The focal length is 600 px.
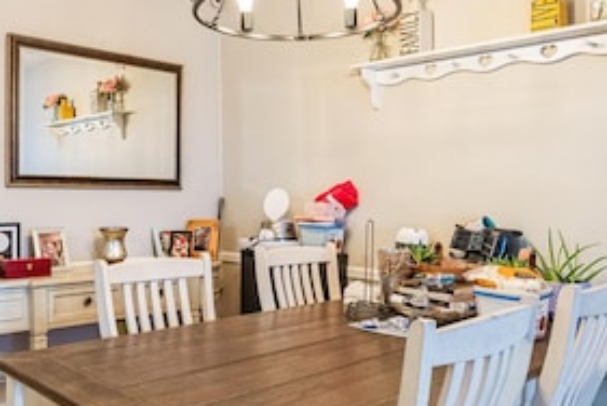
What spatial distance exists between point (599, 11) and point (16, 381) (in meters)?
2.27

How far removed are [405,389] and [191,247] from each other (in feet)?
7.97

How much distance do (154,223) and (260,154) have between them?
734 millimetres

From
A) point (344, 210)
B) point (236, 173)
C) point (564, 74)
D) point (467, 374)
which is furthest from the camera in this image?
point (236, 173)

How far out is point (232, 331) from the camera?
6.47 ft

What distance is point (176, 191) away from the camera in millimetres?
3497

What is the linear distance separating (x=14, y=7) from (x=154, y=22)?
81cm

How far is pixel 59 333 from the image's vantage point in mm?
3071

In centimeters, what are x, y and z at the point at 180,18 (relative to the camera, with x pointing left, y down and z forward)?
(74, -110, 350)

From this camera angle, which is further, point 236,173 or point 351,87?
point 236,173

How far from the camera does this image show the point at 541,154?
8.22ft

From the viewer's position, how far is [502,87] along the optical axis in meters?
2.59

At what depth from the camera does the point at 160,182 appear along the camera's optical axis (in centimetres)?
340

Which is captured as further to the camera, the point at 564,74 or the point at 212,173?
the point at 212,173

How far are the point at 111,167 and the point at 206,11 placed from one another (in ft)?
3.96

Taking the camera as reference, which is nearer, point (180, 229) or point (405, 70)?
point (405, 70)

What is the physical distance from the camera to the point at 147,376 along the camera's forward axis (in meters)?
1.48

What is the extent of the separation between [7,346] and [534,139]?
2.60 metres

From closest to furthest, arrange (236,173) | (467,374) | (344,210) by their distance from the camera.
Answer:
(467,374) < (344,210) < (236,173)

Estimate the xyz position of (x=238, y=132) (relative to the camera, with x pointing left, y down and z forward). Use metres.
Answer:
(0.41, -0.43, 3.65)

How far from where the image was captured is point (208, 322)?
6.94 feet

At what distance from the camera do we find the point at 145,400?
4.31 ft

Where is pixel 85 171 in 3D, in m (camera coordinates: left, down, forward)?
(1.16, -0.17, 3.07)
